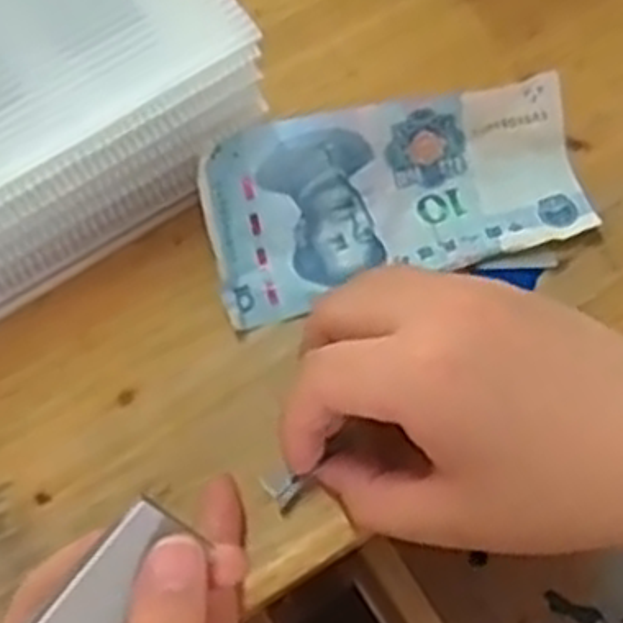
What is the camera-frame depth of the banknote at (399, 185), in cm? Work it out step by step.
Opposite edges: (209, 241), (565, 140)
Real size across the view ≈ 13.1 cm
Size in the image = sqrt((565 - 209)^2 + (241 - 140)^2) = 370 px
Focal length ≈ 1120 px
Depth = focal length * real size / size in the image = 1120 * 13.1 / 370 = 39.7 cm
